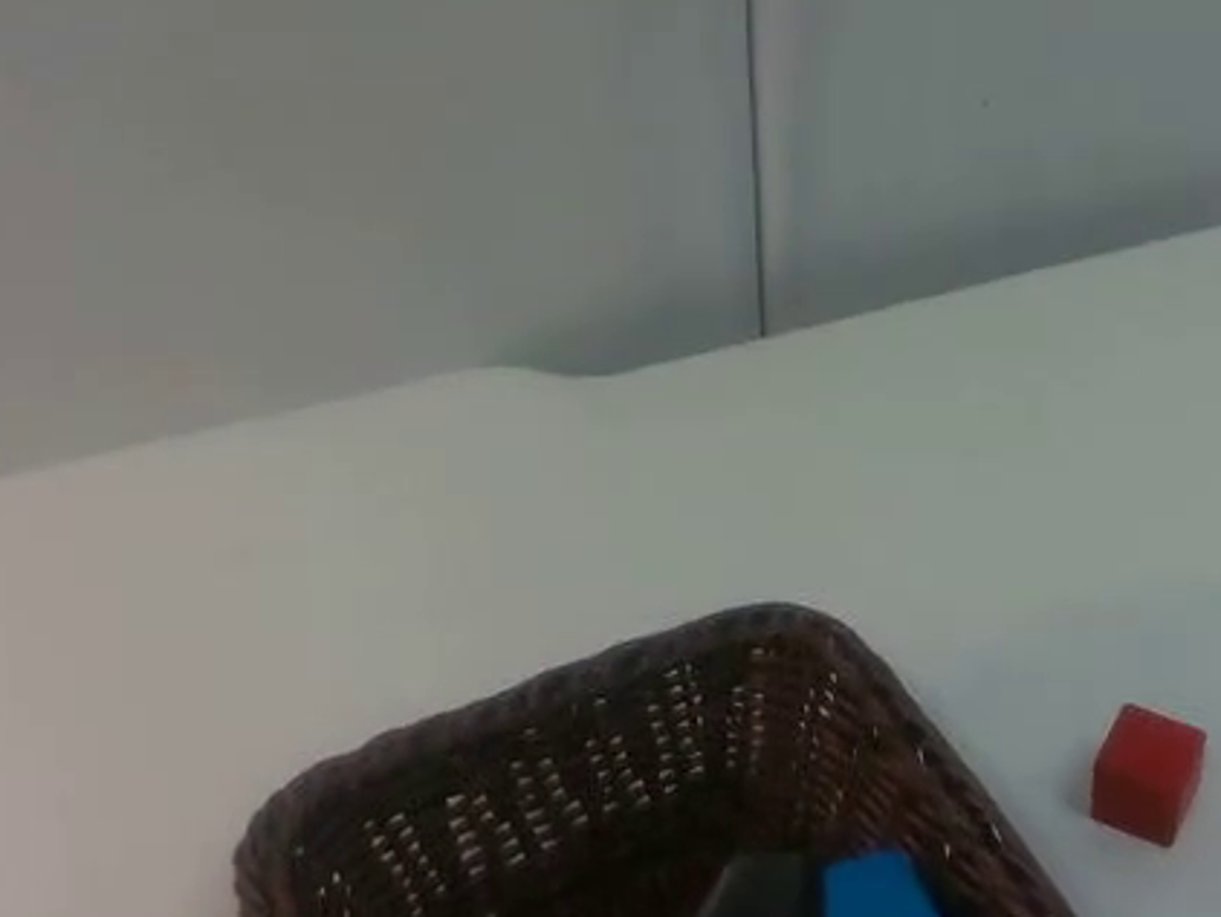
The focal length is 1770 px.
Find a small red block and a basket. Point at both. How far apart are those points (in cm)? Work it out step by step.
Small red block: pixel (1147, 765), depth ~ 56.3 cm
Basket: pixel (467, 889), depth ~ 53.1 cm
Offset in the image plane ~ 21.0 cm
Depth offset = 56.3 - 53.1 = 3.2 cm
Total distance = sqrt(offset in the image plane**2 + depth offset**2) = sqrt(21.0**2 + 3.2**2) = 21.2 cm
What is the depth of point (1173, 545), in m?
0.69
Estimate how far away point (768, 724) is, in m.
0.56
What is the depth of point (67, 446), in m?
0.72
